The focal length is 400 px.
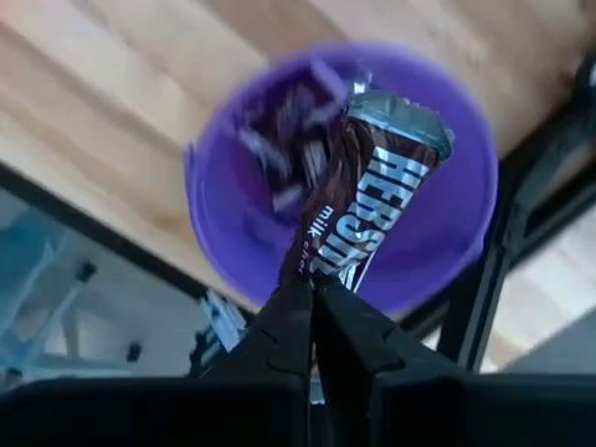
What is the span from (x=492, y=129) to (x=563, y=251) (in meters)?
0.135

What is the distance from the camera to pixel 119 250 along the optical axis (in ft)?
1.100

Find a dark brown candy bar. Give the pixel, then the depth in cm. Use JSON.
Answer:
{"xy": [363, 204], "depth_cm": 9.7}

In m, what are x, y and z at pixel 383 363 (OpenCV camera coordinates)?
(0.013, 0.021, 0.062)

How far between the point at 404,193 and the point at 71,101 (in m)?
0.270

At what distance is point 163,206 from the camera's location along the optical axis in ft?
1.044

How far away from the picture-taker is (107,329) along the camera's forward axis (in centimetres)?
144.2

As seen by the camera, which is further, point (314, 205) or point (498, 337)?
point (498, 337)

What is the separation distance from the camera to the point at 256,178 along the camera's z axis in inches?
10.87

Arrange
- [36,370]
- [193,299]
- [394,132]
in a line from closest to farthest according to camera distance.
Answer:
[394,132] → [193,299] → [36,370]

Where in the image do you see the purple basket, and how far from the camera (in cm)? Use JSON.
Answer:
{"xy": [457, 236], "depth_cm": 21.7}

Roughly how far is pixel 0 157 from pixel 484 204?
33.3 centimetres

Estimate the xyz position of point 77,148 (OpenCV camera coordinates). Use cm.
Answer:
(-16.6, -5.6, 29.2)

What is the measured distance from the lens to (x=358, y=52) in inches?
6.52

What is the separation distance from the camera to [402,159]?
94 millimetres

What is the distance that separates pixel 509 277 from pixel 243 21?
1.000ft

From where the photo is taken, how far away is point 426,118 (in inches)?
3.88

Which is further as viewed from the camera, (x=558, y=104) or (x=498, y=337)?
(x=498, y=337)

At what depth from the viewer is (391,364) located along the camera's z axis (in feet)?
0.202
